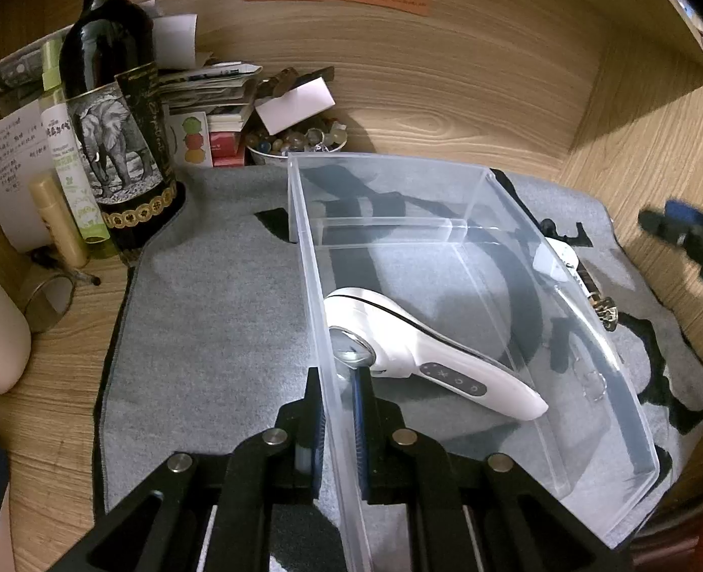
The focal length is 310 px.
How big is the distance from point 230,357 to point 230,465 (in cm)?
12.2

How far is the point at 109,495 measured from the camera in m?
0.102

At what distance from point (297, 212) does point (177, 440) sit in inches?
5.56

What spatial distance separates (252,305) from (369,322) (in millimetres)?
89

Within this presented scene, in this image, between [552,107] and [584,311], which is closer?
[584,311]

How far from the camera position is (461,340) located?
205 mm

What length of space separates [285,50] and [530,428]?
41.8cm

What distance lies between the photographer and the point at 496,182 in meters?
0.218

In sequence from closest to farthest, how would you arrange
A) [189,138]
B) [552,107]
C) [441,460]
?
[441,460], [189,138], [552,107]

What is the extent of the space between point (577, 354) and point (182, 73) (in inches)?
14.39

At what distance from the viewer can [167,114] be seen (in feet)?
0.628

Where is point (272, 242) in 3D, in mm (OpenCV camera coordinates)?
(-63, -35, 241)

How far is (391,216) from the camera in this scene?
0.249 metres

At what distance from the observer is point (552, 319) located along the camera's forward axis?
0.560ft

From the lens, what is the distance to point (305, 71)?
294 mm

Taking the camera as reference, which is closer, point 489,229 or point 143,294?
point 143,294

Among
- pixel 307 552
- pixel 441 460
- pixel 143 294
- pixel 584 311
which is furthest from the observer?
pixel 143 294

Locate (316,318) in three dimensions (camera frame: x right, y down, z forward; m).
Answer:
(-0.013, 0.012, 0.113)

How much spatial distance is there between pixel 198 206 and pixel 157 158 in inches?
2.72

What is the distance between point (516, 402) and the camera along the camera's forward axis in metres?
0.147

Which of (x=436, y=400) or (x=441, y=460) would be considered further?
(x=436, y=400)

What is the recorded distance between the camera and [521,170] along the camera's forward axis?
0.444 metres

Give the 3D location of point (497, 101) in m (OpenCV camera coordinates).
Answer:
(0.209, -0.265, 0.350)
